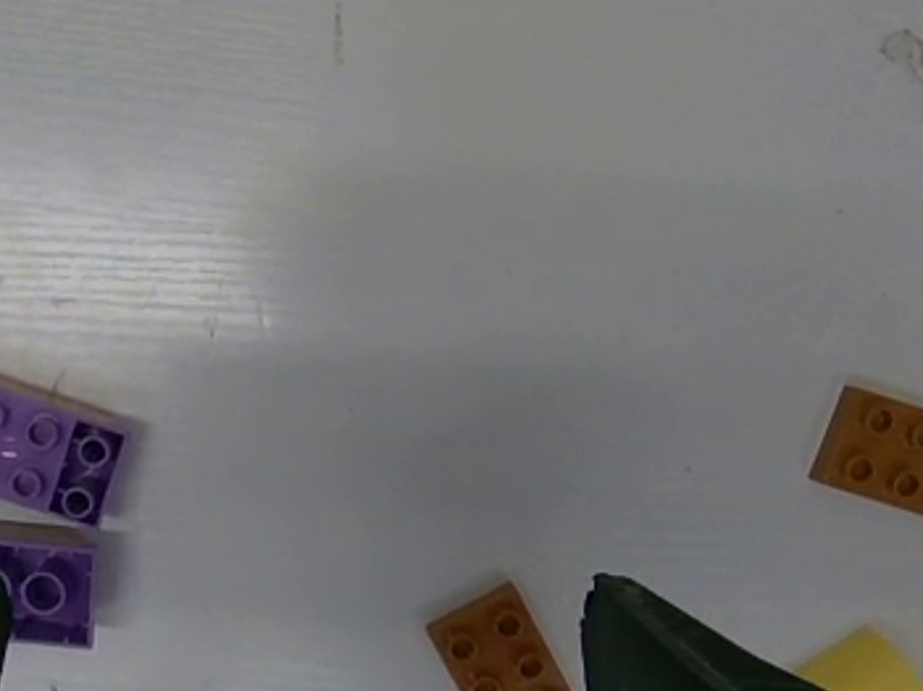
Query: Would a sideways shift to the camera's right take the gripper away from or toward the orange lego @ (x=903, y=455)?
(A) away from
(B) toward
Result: (B)
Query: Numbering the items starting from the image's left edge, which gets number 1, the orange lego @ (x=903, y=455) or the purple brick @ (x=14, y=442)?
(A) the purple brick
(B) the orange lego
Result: (A)
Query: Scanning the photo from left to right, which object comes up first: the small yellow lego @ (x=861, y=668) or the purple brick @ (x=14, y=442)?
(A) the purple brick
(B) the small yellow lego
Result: (A)
